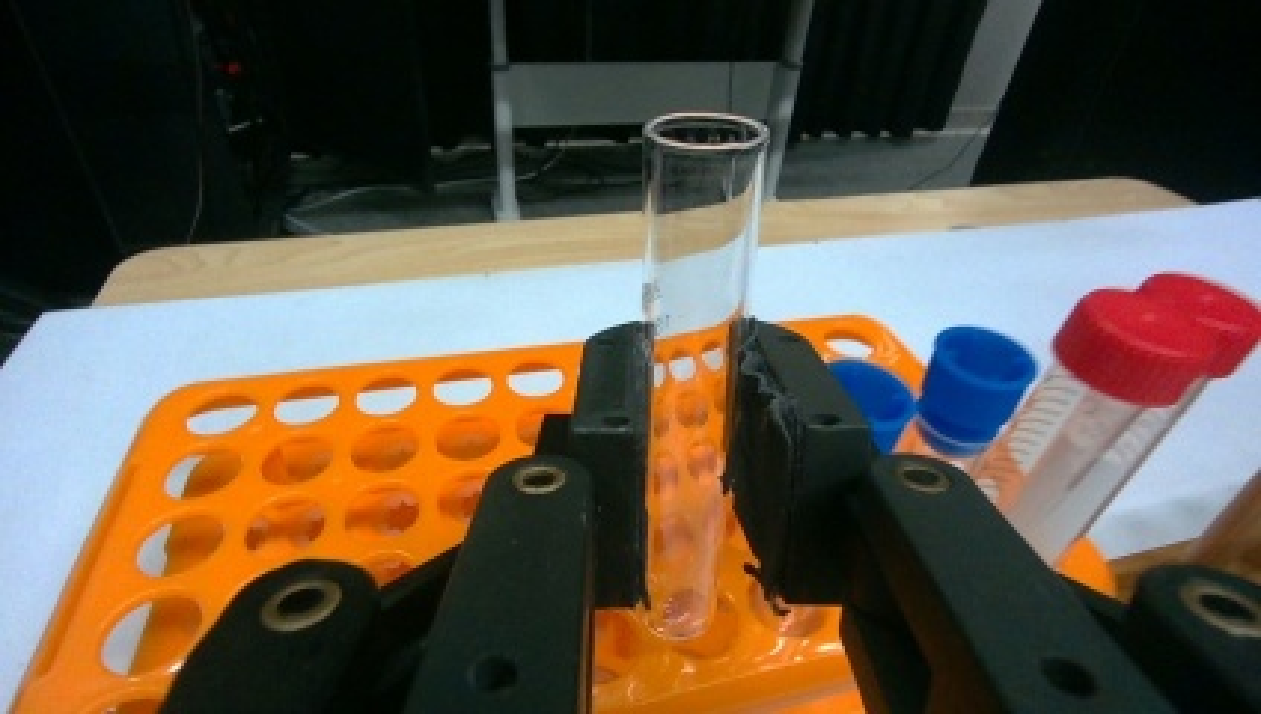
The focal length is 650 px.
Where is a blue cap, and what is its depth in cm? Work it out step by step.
Position in the image: (982, 367)
Edge pixels: (957, 453), (992, 330)
Size in the image = √((992 - 957)² + (453 - 330)²) = 128 px
Real size ≈ 2.2 cm
Distance = focal length × real size / size in the image = 650 × 2.2 / 128 = 11.2 cm
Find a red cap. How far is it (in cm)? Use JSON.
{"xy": [1137, 349], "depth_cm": 10.4}
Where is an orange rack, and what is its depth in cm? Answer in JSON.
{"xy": [322, 462], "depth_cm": 17.8}
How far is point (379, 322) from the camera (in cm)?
30.1
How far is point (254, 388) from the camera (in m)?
0.191
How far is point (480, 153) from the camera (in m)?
2.070
